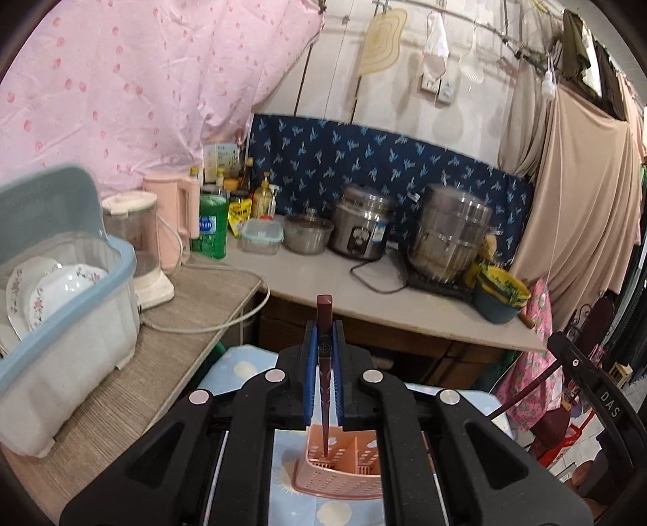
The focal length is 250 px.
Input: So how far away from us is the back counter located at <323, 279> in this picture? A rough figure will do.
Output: 78 cm
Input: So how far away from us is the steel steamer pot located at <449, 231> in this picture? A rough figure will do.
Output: 75 cm
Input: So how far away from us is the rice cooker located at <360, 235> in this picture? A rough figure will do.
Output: 89 cm
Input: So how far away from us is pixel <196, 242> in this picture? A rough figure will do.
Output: 67 cm
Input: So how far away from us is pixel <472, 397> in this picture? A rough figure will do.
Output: 46 cm
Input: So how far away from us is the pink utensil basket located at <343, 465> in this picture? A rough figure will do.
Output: 25 cm
